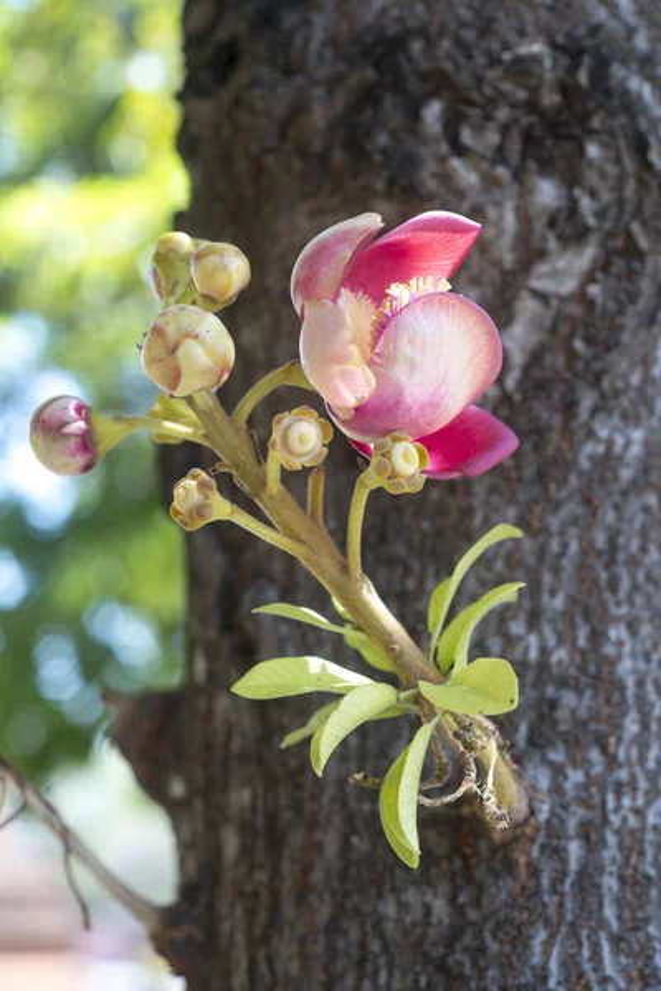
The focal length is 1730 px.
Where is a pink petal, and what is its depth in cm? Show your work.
Location: (427, 369)
Opposite edges: (356, 438), (483, 311)
Size in pixels = sqrt((483 - 356)^2 + (438 - 311)^2) = 180 px
True size: about 4.5 cm
Depth = focal length * true size / size in pixels = 1730 * 4.5 / 180 = 43.2 cm
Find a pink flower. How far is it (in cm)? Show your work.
Location: (400, 339)
Opposite edges: (344, 223), (466, 474)
Size in pixels = sqrt((466 - 344)^2 + (474 - 223)^2) = 279 px
True size: about 7.0 cm
Depth = focal length * true size / size in pixels = 1730 * 7.0 / 279 = 43.4 cm
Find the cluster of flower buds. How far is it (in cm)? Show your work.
Location: (190, 312)
Opposite edges: (182, 395), (202, 241)
Size in pixels = sqrt((202 - 182)^2 + (395 - 241)^2) = 155 px
True size: about 3.7 cm
Depth = focal length * true size / size in pixels = 1730 * 3.7 / 155 = 41.3 cm
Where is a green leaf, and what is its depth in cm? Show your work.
Location: (296, 678)
Opposite edges: (232, 686), (369, 678)
Size in pixels = sqrt((369 - 232)^2 + (686 - 678)^2) = 137 px
True size: about 3.6 cm
Depth = focal length * true size / size in pixels = 1730 * 3.6 / 137 = 45.5 cm
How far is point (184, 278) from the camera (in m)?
0.443
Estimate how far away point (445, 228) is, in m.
0.454
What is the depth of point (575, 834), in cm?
56.9
